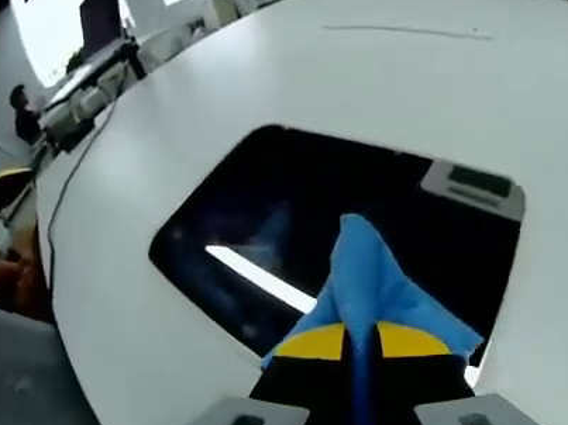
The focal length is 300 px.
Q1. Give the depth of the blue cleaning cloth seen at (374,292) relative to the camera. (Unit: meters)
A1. Approximately 0.115 meters.

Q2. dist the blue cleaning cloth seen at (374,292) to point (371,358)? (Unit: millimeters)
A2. That's roughly 31 millimeters.

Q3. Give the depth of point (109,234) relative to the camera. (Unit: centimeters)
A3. I'd estimate 25.7 centimeters.

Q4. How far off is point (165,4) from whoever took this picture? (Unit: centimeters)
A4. Its depth is about 378.8 centimeters.

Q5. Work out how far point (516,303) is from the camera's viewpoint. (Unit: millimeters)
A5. It's roughly 107 millimeters from the lens.

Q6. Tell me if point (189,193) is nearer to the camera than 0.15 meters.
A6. no

